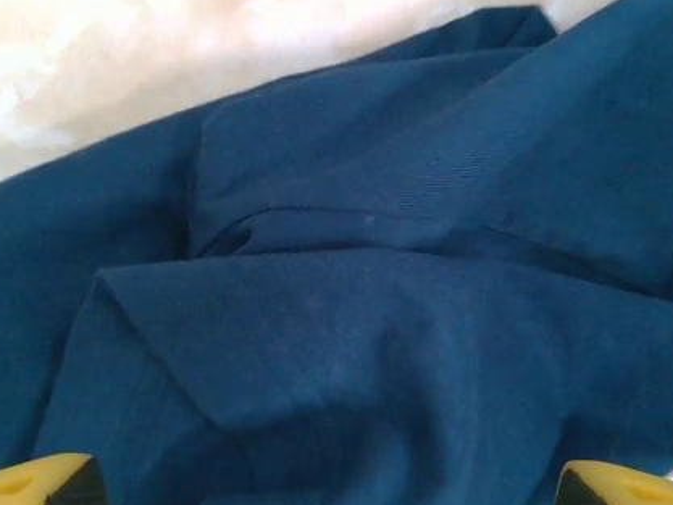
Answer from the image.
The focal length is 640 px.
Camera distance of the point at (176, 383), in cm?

14.5 cm

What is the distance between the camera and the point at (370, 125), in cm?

17.8 cm

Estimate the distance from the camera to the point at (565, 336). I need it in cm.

18.8 cm

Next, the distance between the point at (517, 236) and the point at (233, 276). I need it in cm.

9.5 cm

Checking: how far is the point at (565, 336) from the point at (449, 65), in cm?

8.8 cm

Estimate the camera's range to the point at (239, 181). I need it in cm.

15.7 cm

